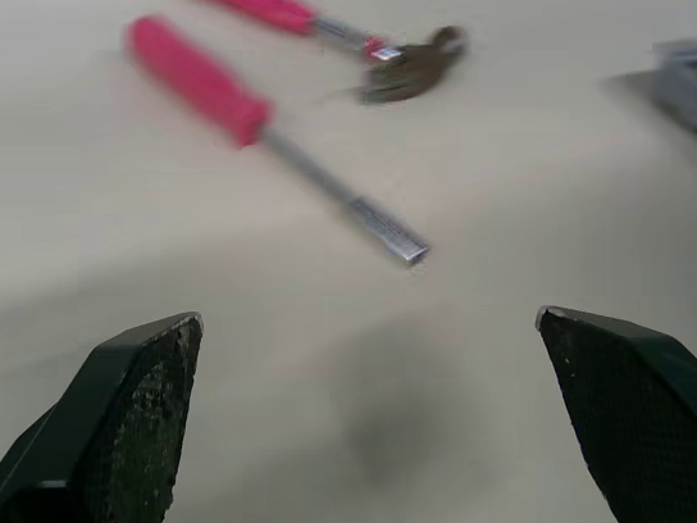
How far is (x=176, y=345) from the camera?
0.086 meters

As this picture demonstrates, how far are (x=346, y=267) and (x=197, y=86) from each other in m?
0.097

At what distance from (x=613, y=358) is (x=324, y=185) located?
0.128 metres

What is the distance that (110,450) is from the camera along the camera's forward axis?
0.060 meters

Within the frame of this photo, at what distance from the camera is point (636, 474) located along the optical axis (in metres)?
0.073

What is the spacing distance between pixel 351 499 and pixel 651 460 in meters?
0.069

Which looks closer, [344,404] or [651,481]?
[651,481]

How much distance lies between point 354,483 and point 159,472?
0.194 ft

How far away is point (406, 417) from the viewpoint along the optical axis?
5.25 inches

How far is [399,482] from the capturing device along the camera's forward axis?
0.122 metres

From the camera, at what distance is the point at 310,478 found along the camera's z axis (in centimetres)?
11.8

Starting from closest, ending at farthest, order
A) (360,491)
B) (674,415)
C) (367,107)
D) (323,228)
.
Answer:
(674,415) < (360,491) < (323,228) < (367,107)

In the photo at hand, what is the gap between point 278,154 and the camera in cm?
19.7

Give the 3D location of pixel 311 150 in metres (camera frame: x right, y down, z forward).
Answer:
(-0.014, -0.044, 0.201)

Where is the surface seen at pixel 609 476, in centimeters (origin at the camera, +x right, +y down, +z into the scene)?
(4.2, 3.4, 8.0)

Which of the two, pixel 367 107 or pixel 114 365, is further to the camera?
pixel 367 107

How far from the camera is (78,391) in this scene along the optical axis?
2.50 inches

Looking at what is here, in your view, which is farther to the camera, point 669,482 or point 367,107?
point 367,107

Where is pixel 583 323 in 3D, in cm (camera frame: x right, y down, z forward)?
(4.2, 1.1, 8.9)

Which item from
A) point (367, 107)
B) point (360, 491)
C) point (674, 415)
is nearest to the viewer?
point (674, 415)

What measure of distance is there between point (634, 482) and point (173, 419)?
72 millimetres

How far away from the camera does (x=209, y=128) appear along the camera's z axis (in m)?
0.202
